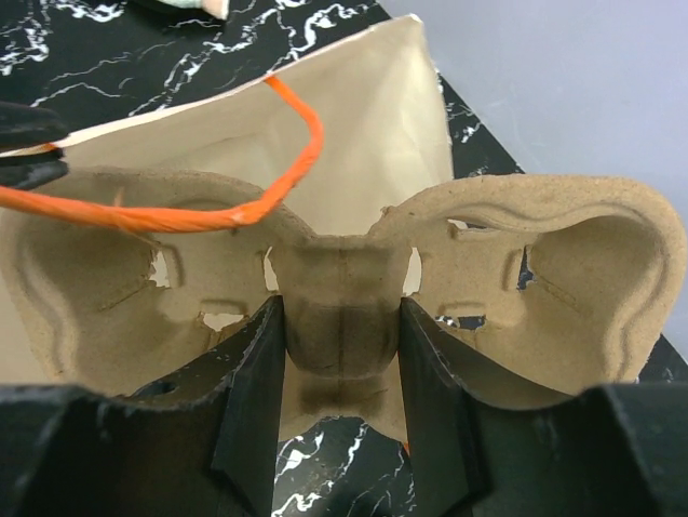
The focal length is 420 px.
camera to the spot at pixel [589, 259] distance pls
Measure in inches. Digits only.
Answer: 5.5
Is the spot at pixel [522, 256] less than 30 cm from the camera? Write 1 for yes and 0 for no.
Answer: 1
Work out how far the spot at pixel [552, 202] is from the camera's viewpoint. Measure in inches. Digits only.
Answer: 4.5
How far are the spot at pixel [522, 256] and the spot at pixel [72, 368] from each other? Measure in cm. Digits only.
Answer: 16.2
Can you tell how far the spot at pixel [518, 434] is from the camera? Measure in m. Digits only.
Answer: 0.046
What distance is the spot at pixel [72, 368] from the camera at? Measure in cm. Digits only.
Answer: 14.3
